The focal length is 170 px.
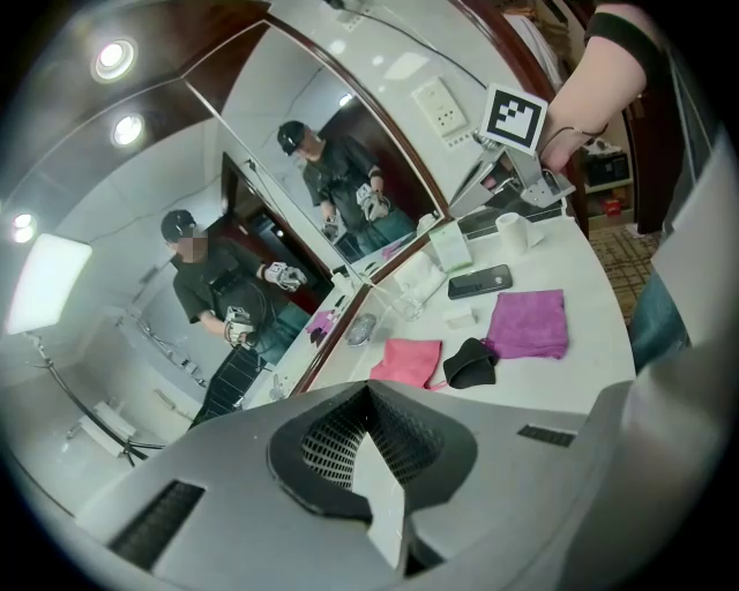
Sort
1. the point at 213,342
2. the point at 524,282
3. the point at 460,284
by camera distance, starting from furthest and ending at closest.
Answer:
the point at 213,342
the point at 460,284
the point at 524,282

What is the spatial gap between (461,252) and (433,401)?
19.87 inches

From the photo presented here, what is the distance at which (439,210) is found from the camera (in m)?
0.52

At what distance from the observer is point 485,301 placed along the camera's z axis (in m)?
0.36

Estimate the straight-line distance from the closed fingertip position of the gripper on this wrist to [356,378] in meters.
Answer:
0.39

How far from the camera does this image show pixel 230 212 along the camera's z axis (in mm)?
1325

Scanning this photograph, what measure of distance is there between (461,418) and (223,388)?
8.492 ft

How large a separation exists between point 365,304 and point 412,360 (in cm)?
23.3

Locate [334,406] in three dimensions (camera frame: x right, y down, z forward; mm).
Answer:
(-15, 54, 73)

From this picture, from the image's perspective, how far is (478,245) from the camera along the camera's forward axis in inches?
20.49

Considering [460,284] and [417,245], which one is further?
[417,245]

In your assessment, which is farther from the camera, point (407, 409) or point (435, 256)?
point (435, 256)

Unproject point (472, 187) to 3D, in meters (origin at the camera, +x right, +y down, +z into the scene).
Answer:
(0.136, -0.134, 0.182)

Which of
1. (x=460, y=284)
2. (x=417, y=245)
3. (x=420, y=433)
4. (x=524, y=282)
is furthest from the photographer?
(x=417, y=245)

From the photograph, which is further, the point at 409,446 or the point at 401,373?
the point at 401,373

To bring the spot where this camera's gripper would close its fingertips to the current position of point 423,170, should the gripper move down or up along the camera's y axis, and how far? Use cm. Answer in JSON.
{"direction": "up", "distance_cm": 43.0}

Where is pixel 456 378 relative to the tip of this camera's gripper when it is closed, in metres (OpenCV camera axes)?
(0.156, 0.101, 0.165)

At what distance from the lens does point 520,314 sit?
272 millimetres

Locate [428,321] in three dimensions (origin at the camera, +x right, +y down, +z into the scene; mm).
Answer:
(168, 77, 446)

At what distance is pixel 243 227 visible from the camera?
142.5 cm

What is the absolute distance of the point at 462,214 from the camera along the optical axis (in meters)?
0.22

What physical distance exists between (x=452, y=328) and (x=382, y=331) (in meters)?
0.22

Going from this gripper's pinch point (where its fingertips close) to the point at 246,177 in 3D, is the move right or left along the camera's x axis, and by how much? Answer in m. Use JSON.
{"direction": "left", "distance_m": 0.726}

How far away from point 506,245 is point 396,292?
0.35m

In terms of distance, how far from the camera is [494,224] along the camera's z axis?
0.47 metres

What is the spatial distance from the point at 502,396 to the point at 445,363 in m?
0.12

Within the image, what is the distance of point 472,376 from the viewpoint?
0.851 ft
